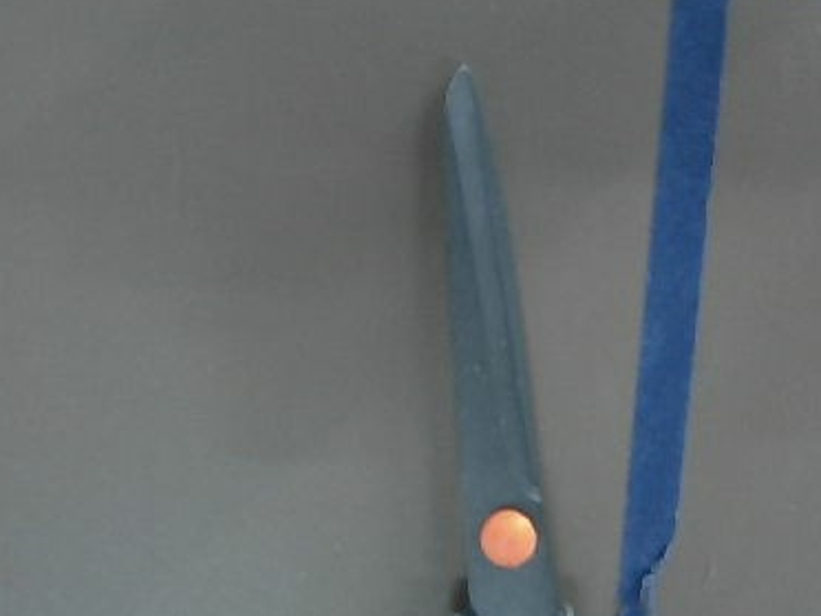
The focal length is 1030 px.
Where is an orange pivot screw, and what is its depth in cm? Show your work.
Location: (506, 535)
Edge pixels: (508, 508), (508, 568)
Size in pixels = 568 − 508 = 60 px
Actual size ≈ 1.1 cm
Distance from the camera = focal length × actual size ÷ size in pixels = 1030 × 1.1 ÷ 60 = 18.9 cm
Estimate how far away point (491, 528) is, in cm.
18.2
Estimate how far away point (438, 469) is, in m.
0.186
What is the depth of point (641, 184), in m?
0.179
